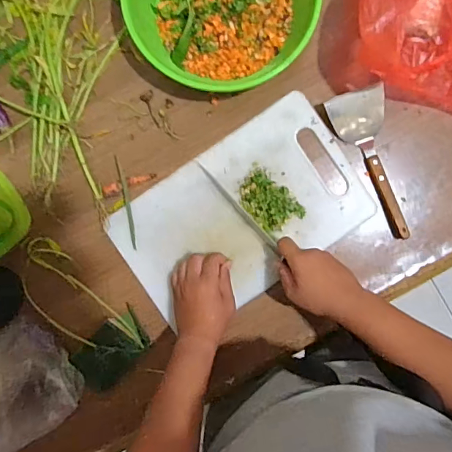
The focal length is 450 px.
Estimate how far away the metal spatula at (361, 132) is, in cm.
67.2
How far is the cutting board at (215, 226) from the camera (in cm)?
68.9
